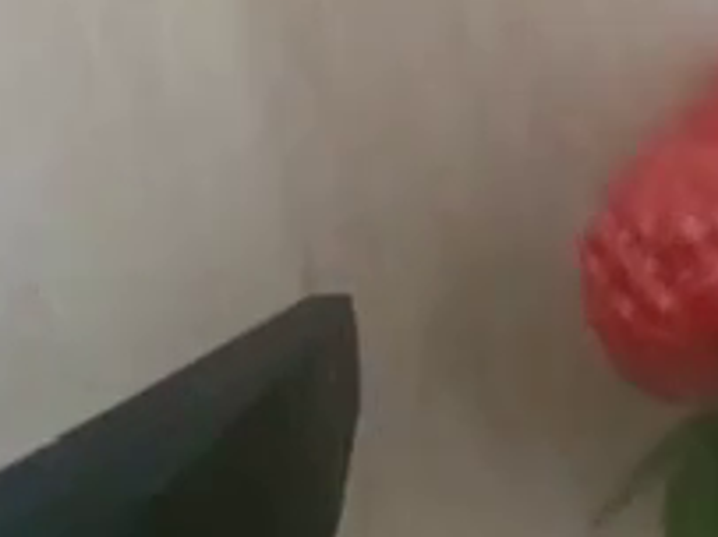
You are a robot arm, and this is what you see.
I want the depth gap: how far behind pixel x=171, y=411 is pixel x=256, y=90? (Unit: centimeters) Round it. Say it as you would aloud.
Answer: Three centimetres
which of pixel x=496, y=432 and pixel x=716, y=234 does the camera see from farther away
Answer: Pixel x=496, y=432
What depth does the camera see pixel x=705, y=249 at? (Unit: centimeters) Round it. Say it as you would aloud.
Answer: Nine centimetres
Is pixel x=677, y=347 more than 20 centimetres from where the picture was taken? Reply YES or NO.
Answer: NO
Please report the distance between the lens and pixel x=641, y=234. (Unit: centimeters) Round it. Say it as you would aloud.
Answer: Nine centimetres
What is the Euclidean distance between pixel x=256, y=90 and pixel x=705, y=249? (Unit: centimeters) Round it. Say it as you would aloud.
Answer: Five centimetres
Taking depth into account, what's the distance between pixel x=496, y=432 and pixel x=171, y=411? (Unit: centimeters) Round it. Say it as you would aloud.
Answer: Four centimetres
